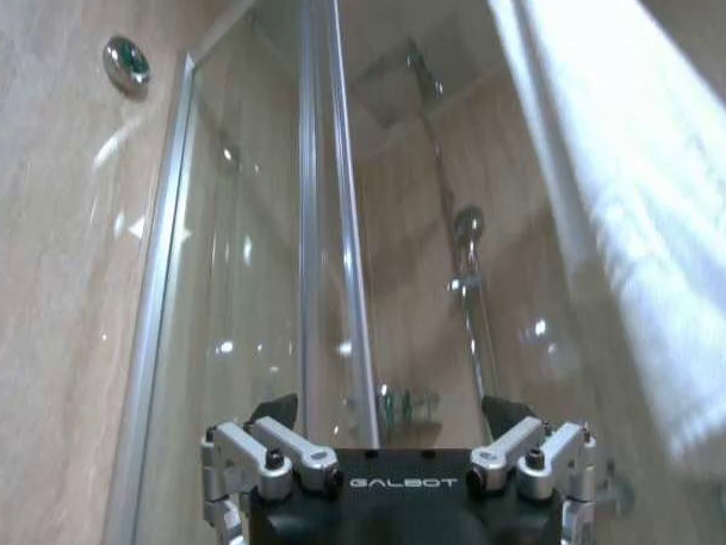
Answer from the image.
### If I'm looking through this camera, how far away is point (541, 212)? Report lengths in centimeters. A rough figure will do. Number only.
119

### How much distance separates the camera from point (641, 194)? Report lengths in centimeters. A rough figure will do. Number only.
44

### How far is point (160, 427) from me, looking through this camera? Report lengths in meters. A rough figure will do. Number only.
0.66

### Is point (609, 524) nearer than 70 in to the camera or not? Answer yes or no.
Yes.

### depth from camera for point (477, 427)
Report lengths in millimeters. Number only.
1157

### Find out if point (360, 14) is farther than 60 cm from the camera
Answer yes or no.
Yes.

